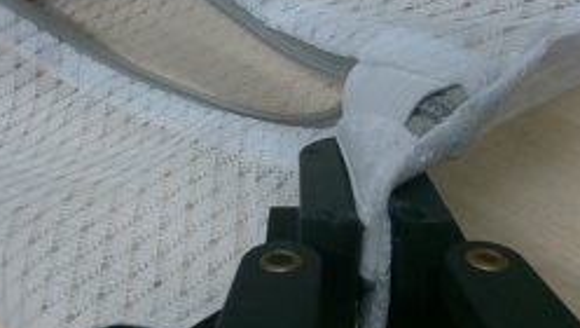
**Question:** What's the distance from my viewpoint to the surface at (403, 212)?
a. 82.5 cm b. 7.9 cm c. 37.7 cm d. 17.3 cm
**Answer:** b

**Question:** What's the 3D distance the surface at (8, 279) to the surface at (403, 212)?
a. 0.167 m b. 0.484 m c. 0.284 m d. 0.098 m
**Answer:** d

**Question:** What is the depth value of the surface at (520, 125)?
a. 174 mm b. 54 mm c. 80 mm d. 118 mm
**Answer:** d

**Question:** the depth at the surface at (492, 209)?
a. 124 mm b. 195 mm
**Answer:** a

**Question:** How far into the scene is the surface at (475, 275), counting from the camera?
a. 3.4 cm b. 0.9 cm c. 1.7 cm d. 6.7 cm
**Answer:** d

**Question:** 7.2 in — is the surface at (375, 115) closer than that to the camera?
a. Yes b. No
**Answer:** a

